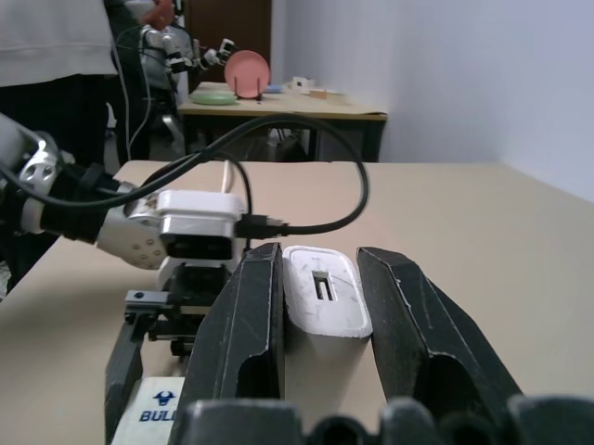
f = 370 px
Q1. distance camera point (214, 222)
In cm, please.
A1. about 21.0 cm

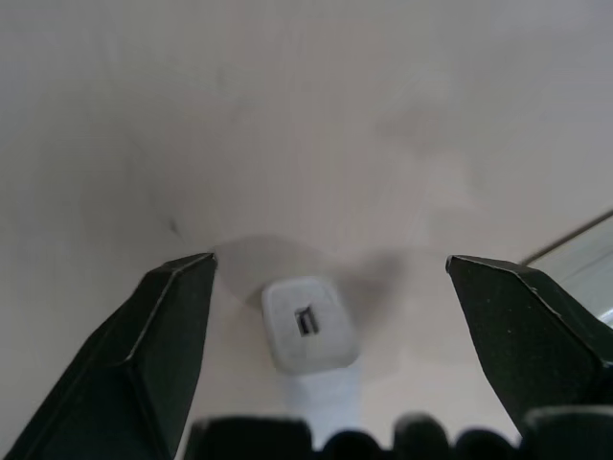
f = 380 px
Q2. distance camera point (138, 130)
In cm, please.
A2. about 9.2 cm

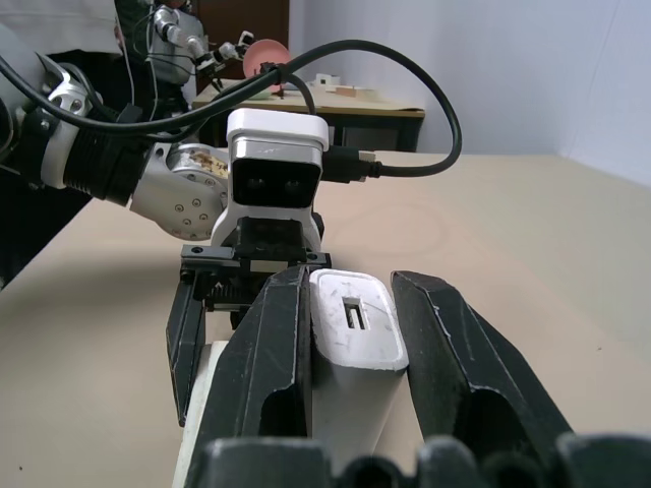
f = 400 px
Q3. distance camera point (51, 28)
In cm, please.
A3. about 74.9 cm

